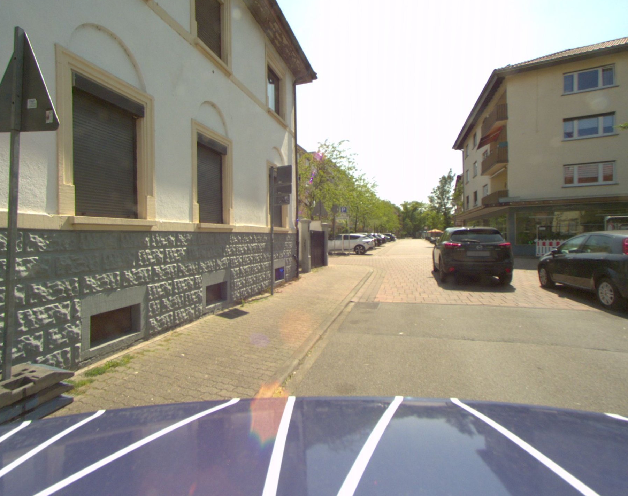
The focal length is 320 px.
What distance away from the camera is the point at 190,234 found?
16.2 feet

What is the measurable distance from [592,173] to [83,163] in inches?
1015

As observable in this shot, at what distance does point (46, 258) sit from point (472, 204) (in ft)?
120

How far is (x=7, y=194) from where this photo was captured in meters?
2.57

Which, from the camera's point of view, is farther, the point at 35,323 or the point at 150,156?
the point at 150,156

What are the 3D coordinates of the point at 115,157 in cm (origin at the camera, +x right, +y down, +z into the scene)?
(-250, -113, 375)

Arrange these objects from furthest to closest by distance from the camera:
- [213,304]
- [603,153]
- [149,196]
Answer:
[603,153], [213,304], [149,196]

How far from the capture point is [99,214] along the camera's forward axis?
353 cm

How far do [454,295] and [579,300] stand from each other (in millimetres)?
2818

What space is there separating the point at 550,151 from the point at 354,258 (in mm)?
13754

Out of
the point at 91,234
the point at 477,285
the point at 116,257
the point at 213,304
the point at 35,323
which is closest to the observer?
the point at 35,323

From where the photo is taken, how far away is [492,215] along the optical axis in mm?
25912

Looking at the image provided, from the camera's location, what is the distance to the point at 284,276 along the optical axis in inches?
352

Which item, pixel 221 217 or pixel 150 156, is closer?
pixel 150 156

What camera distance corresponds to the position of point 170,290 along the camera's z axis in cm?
448

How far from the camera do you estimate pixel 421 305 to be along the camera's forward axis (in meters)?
7.88

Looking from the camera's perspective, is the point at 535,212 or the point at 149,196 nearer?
the point at 149,196

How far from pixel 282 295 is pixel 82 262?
5264 mm

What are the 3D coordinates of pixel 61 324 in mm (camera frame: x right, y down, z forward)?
(-2511, 750, 2977)

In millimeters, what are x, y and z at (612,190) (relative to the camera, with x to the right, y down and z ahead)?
(17187, -3385, 19695)

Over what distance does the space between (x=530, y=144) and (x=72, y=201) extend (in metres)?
24.9

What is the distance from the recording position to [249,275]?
691 centimetres

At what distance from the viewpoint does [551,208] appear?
20.8 m
